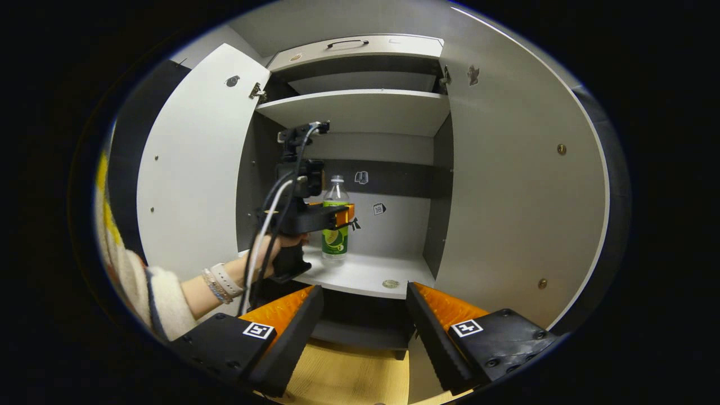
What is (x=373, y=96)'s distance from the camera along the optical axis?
0.992ft

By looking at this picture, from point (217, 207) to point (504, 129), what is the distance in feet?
1.588

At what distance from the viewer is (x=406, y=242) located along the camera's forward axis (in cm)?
51.5

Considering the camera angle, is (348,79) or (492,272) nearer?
(492,272)

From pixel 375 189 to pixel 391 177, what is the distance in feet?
0.203

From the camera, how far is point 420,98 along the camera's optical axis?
28.2 centimetres

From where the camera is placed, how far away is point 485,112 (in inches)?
5.65

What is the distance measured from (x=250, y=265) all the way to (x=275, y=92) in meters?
0.529

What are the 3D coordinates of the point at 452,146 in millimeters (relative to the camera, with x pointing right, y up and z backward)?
(178, 134, -300)

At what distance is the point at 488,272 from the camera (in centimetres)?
13.4

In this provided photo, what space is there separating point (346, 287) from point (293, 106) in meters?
0.473

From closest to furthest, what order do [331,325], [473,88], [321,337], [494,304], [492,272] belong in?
[494,304] < [492,272] < [473,88] < [321,337] < [331,325]

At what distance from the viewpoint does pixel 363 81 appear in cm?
42.4

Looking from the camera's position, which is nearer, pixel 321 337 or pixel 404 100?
pixel 404 100

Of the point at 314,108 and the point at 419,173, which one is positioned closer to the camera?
the point at 314,108

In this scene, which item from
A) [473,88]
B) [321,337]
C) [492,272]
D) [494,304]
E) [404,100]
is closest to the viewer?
[494,304]

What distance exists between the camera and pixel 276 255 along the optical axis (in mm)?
246

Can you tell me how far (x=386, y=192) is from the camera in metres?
0.515

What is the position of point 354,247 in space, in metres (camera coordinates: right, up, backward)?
(-0.023, -0.144, -0.543)

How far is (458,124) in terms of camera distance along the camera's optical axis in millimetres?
236

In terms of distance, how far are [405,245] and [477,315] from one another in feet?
1.481

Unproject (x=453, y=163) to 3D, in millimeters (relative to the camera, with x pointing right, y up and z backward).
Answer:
(169, 91, -289)

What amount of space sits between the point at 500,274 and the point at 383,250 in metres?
0.429
